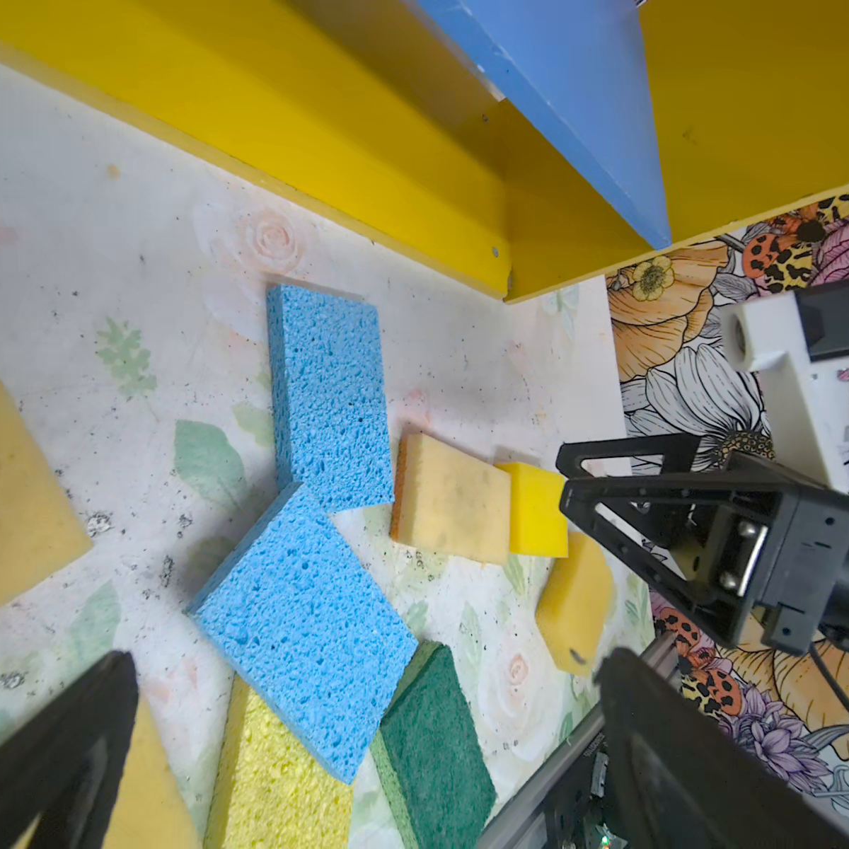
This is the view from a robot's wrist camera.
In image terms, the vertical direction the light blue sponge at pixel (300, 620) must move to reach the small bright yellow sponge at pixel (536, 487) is up.
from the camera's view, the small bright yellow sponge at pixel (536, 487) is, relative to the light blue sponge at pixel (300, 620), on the right.
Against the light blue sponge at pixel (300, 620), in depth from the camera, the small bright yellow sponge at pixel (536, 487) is farther.
